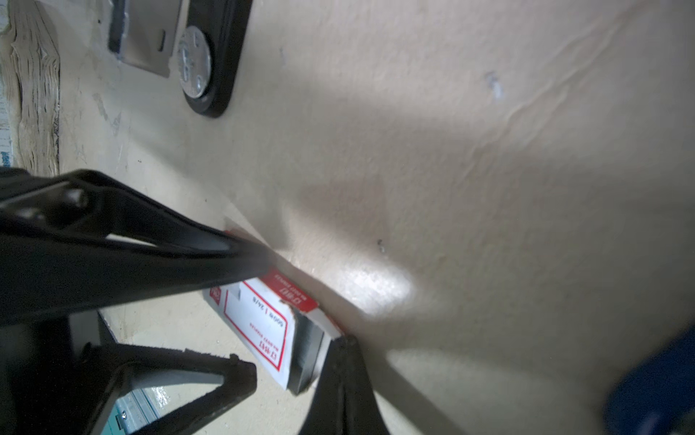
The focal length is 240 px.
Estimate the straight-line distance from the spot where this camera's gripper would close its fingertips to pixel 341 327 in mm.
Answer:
9

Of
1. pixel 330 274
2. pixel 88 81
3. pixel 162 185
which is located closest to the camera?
pixel 330 274

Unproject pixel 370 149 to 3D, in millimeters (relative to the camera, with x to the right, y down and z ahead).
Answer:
(9, -20, 82)

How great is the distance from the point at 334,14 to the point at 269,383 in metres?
0.161

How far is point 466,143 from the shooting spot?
0.067 metres

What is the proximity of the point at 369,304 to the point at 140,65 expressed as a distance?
0.126 meters

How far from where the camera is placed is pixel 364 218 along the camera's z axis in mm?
87

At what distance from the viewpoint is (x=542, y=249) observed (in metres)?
0.060

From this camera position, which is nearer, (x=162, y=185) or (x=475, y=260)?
(x=475, y=260)

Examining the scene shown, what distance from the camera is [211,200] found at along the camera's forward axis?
0.462 feet

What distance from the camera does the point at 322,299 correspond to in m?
0.103

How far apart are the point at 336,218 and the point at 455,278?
0.045 metres

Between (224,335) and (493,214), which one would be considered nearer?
(493,214)

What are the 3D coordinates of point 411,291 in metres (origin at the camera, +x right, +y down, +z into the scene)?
(0.022, 0.024, 0.081)

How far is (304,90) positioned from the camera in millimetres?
94

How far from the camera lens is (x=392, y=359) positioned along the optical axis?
0.289ft

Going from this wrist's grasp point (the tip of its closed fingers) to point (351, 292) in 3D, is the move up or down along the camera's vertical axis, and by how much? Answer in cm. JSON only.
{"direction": "up", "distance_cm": 2.2}

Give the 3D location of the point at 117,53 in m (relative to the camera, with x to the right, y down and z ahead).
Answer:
(-0.085, -0.057, 0.092)

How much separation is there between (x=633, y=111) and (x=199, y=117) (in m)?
0.167

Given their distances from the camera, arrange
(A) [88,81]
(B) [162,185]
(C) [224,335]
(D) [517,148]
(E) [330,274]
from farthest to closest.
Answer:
(A) [88,81], (B) [162,185], (C) [224,335], (E) [330,274], (D) [517,148]

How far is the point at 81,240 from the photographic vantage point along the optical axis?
6.8 cm

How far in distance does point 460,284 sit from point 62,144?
1.627ft

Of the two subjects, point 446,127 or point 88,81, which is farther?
point 88,81

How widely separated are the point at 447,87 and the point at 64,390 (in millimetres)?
176

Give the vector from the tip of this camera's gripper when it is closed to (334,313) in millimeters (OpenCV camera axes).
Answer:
(-3, -12, 6)

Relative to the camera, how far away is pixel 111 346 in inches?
4.67

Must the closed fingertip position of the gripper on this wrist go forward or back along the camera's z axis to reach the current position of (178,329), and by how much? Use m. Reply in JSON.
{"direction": "forward", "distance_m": 0.097}
